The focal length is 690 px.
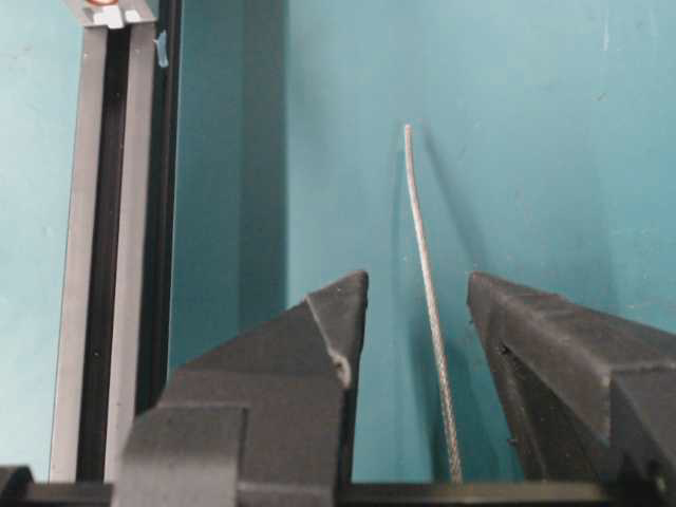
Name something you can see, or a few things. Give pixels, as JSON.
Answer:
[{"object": "wire", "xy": [431, 306]}]

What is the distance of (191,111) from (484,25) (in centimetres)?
9.4

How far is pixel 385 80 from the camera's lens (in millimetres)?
210

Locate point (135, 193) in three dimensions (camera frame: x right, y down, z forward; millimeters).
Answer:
(-49, -17, 170)

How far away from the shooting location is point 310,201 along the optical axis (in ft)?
0.67

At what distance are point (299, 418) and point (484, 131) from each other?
0.481 ft

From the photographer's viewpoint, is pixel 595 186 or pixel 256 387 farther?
pixel 595 186

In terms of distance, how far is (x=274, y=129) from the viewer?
210 millimetres

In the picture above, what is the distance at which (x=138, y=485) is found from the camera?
0.07m

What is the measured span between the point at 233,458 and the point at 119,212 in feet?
0.38

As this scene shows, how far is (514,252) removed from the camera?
0.19 metres

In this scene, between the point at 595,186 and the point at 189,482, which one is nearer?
the point at 189,482

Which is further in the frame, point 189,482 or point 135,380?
point 135,380

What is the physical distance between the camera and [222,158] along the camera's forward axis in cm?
20.9

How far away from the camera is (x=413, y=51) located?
0.21 meters

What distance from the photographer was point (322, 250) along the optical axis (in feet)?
0.65

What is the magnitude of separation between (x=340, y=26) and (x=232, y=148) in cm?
5.2

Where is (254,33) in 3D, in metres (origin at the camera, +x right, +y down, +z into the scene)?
(-0.025, -0.073, 0.219)
